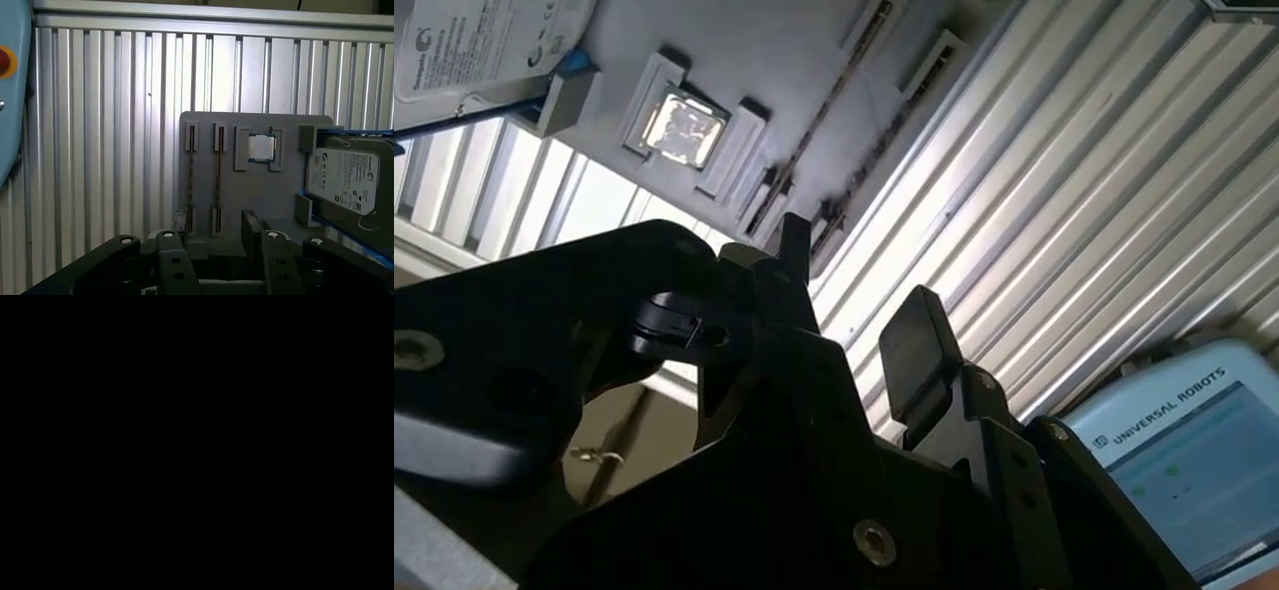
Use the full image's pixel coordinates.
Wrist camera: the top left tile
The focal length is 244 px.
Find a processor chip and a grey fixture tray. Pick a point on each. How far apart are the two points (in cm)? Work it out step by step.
Processor chip: pixel (262, 148), depth: about 31.5 cm
Grey fixture tray: pixel (258, 203), depth: about 32.9 cm
Difference in the image plane: about 7.4 cm
Depth difference = 32.9 - 31.5 = 1.4 cm
Distance = sqrt(difference in the image plane^2 + depth difference^2) = sqrt(7.4^2 + 1.4^2) = 7.5 cm
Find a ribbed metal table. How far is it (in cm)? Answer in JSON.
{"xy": [110, 123], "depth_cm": 32.2}
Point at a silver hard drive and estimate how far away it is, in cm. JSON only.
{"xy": [347, 182], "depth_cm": 24.5}
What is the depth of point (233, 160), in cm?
32.2
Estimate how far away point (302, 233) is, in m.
0.337
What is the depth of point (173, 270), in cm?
8.2
